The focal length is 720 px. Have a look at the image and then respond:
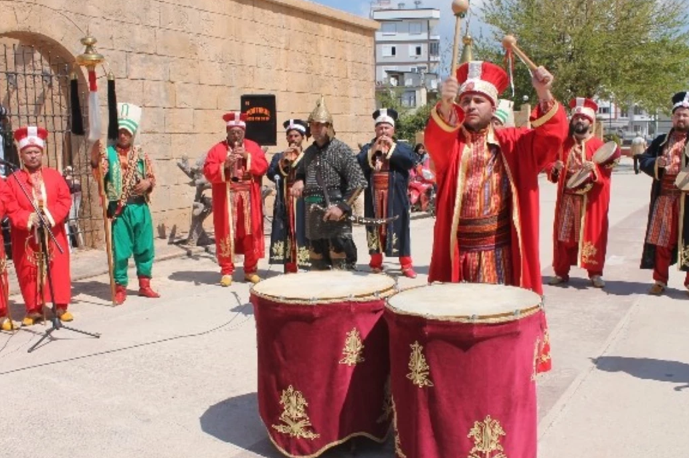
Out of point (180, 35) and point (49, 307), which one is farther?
point (180, 35)

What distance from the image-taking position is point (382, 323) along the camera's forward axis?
143 inches

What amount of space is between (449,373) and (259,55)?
10.5m

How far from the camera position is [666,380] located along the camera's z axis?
4889 millimetres

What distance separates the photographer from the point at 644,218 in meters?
13.8

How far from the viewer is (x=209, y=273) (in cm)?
920

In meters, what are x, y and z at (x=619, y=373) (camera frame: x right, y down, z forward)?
(1.90, 1.00, 5.02)

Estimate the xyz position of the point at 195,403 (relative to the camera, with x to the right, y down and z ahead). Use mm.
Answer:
(-945, 1109, 4586)

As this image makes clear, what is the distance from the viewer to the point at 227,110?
12.2 m

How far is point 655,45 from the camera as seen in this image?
30134 millimetres

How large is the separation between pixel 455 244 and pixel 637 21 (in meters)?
29.7

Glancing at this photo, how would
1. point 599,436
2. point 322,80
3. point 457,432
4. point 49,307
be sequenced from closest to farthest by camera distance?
point 457,432 → point 599,436 → point 49,307 → point 322,80

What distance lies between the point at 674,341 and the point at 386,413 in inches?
123

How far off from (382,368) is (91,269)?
252 inches

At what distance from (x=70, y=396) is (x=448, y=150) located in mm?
2933

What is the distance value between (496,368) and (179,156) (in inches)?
357

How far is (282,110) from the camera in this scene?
13.3m

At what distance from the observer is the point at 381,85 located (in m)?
44.6

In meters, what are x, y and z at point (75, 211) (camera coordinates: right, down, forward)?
(-3.82, -0.25, 10.28)

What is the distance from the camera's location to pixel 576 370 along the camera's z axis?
16.7 feet

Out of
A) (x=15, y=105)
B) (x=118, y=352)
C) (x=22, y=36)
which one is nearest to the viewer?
(x=118, y=352)

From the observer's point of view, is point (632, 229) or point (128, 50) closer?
point (128, 50)

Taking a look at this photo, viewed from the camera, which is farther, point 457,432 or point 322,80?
point 322,80
